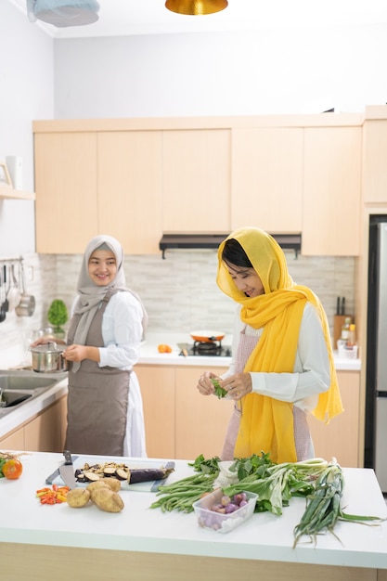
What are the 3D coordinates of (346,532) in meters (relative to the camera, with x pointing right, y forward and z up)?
(0.40, 1.62, -0.63)

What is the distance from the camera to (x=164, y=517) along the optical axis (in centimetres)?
170

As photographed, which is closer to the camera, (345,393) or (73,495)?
(73,495)

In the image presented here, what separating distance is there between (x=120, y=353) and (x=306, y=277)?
1.73 m

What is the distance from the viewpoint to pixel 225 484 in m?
1.82

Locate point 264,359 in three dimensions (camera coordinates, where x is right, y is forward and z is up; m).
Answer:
(0.25, 2.23, -0.25)

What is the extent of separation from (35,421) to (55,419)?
27 cm

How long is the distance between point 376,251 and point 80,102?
2291mm

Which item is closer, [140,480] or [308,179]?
[140,480]

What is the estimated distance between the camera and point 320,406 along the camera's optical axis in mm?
2291

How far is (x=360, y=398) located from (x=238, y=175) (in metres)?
1.55

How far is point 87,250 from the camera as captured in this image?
315 cm

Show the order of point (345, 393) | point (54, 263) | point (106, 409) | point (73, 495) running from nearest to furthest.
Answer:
point (73, 495)
point (106, 409)
point (345, 393)
point (54, 263)

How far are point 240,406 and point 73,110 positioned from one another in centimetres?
287

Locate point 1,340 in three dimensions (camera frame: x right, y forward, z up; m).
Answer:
(-1.11, 3.61, -0.29)

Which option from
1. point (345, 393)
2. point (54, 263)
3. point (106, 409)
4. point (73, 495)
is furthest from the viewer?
point (54, 263)

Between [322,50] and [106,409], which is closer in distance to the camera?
[106,409]

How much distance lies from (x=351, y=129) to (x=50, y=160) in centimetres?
193

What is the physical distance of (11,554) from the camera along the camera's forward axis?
5.90ft

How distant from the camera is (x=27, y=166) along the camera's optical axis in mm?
4035

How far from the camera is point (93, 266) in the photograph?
3.16m

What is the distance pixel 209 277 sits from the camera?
4410mm

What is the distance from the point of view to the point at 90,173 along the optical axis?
409 cm
